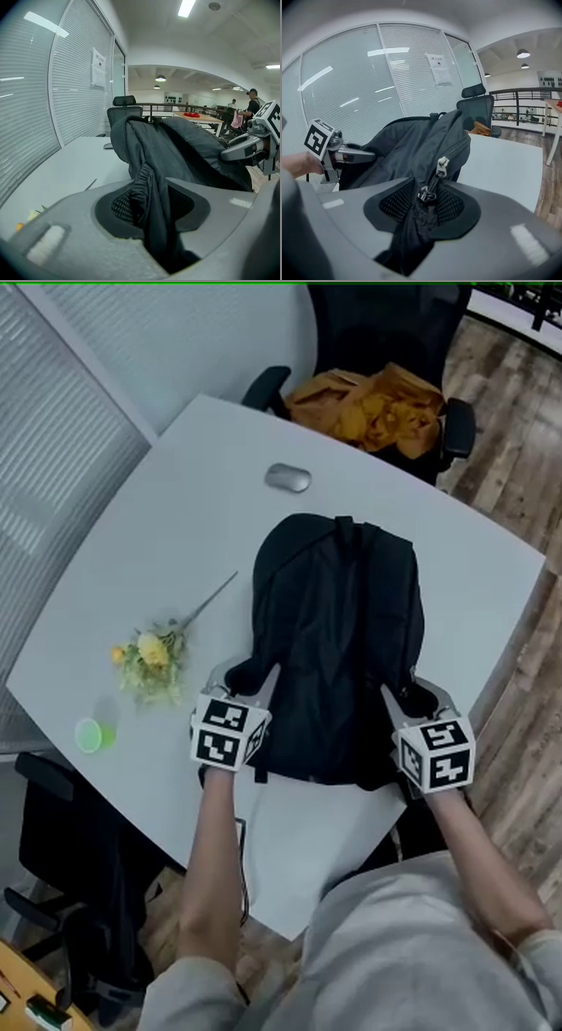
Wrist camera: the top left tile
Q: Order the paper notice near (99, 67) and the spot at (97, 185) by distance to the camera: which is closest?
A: The spot at (97, 185)
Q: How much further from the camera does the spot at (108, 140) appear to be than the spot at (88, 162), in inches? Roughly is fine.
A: Approx. 9 inches
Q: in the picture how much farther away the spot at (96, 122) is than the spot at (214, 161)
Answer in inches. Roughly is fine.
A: Approx. 33 inches
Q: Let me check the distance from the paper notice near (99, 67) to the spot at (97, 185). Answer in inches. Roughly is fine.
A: Approx. 50 inches
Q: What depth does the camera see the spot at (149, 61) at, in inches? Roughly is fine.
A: Approx. 70 inches
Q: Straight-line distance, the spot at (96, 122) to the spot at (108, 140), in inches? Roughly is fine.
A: Approx. 22 inches
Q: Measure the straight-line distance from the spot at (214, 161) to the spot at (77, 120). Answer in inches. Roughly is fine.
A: Approx. 38 inches
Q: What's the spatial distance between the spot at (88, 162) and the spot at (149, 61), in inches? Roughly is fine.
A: Approx. 107 inches
